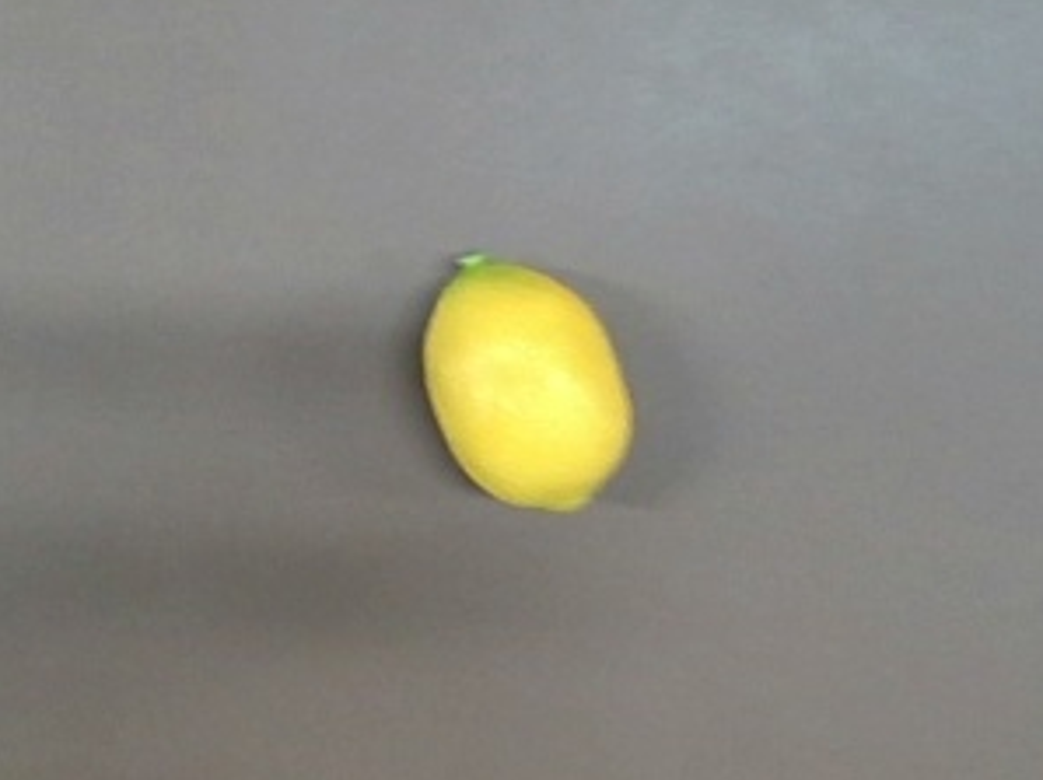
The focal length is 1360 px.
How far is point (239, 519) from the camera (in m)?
0.51
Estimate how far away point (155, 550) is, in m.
0.52
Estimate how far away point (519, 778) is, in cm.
52.3
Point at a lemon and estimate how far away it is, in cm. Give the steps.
Location: (519, 365)
Edges: (528, 267), (528, 505)
Apparent size = 505 - 267 = 238 px
Real size ≈ 7.8 cm
Distance = focal length × real size / apparent size = 1360 × 7.8 / 238 = 44.6 cm
